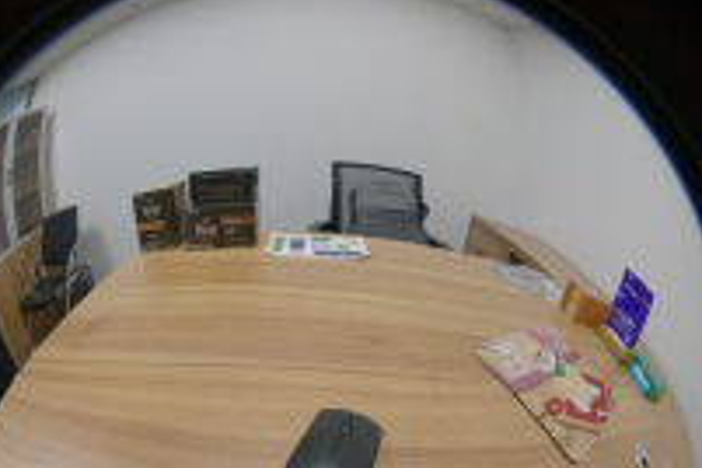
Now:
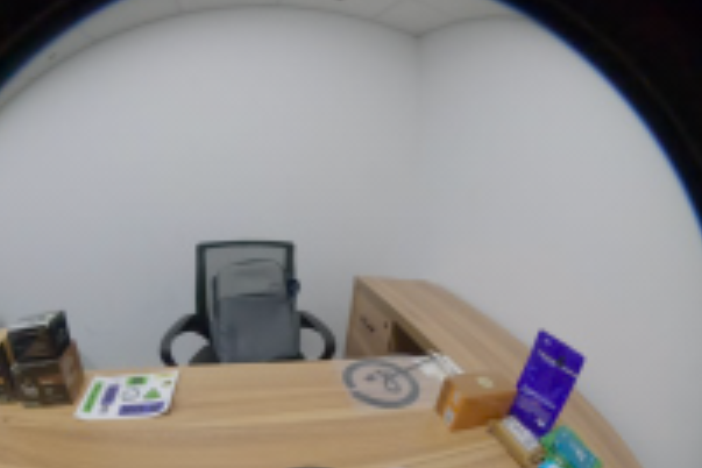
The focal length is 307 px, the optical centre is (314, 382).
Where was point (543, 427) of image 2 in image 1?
[629, 343]
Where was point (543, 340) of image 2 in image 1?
[627, 276]
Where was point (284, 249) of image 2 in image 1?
[413, 179]
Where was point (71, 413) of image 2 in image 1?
[258, 251]
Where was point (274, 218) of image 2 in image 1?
[396, 153]
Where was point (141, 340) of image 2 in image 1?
hidden
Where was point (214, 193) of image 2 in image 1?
[341, 124]
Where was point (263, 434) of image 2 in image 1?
[452, 284]
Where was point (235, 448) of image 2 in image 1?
[435, 287]
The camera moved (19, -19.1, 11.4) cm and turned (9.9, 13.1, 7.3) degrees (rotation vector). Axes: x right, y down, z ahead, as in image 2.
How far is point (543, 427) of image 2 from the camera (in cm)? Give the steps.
Same point in image 1: (629, 343)
Lens distortion: too large to triangulate
Depth by eye ≈ 48.6 cm
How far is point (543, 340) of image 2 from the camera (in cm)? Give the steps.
Same point in image 1: (627, 276)
Lens distortion: too large to triangulate
Depth by eye ≈ 46.9 cm
